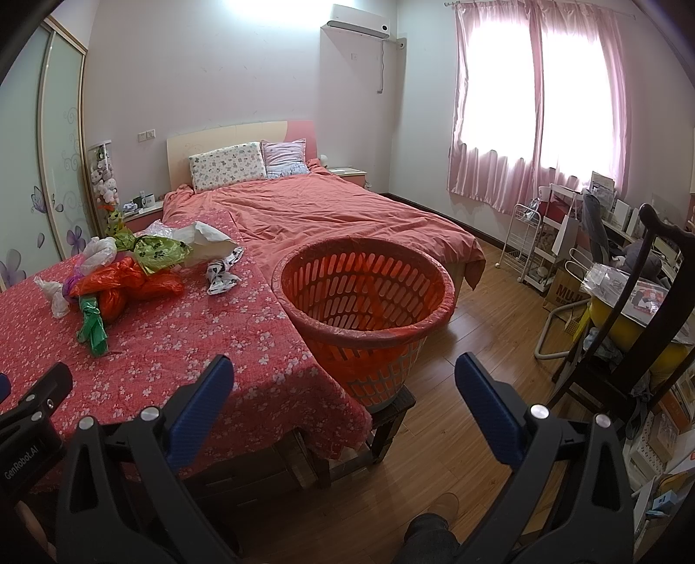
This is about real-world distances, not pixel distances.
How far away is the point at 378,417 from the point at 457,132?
2.633m

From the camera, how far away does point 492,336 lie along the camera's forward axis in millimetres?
1276

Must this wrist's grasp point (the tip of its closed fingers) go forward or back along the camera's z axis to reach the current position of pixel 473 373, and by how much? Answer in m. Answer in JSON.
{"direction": "back", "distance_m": 0.037}

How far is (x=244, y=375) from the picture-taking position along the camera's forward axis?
0.223 m

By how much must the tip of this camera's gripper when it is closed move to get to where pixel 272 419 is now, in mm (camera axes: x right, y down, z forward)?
(-76, 101, 110)

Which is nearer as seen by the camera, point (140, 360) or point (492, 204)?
point (140, 360)

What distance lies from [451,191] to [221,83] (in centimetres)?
252.7

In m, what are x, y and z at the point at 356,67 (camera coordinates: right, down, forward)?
(0.120, -2.448, 2.280)

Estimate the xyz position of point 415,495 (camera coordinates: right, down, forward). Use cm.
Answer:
(22.9, 69.7, 64.9)

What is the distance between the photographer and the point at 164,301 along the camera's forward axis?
304 millimetres

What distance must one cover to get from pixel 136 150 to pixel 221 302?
2.488 metres

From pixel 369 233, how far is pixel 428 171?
206.3 cm

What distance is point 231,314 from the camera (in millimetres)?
294

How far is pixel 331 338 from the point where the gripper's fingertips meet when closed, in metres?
0.166

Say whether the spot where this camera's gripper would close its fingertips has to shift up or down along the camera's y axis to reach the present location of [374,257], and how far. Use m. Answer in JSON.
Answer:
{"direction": "up", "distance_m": 0.088}

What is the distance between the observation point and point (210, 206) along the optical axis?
1.572m

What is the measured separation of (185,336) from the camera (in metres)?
0.255

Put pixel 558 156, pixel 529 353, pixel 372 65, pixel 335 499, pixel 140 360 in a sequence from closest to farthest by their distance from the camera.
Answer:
pixel 140 360 → pixel 335 499 → pixel 529 353 → pixel 558 156 → pixel 372 65

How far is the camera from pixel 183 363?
224mm

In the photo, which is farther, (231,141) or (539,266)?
(231,141)

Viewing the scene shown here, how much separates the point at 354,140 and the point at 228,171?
1515 millimetres

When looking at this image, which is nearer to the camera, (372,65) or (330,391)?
(330,391)

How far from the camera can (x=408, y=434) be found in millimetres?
854

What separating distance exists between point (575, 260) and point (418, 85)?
2.488m

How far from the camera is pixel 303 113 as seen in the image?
2.319m

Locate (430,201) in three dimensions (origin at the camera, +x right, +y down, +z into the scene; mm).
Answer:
(955, -935, 2822)

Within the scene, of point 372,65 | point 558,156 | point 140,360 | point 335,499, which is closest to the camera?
point 140,360
